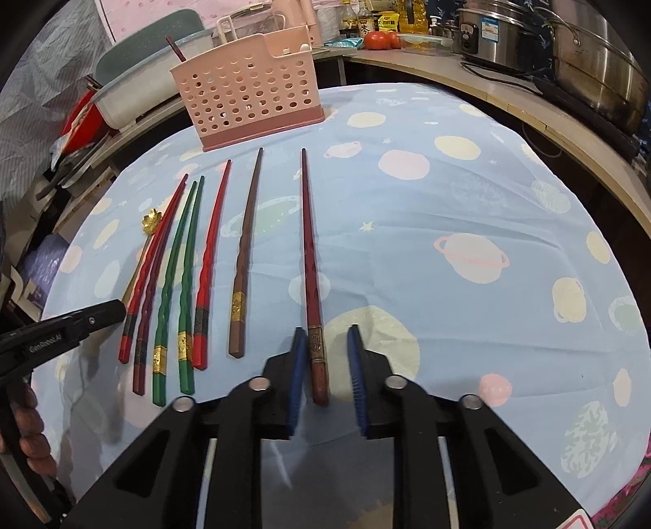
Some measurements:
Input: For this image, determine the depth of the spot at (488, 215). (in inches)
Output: Roughly 6.3 in
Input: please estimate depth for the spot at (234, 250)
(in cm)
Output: Roughly 17.6 cm
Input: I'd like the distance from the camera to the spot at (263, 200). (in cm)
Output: Roughly 20.4 cm
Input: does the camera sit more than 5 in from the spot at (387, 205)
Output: Yep
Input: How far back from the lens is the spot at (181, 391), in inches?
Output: Roughly 4.6 in
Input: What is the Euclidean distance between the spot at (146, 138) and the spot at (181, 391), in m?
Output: Roughly 0.702 m
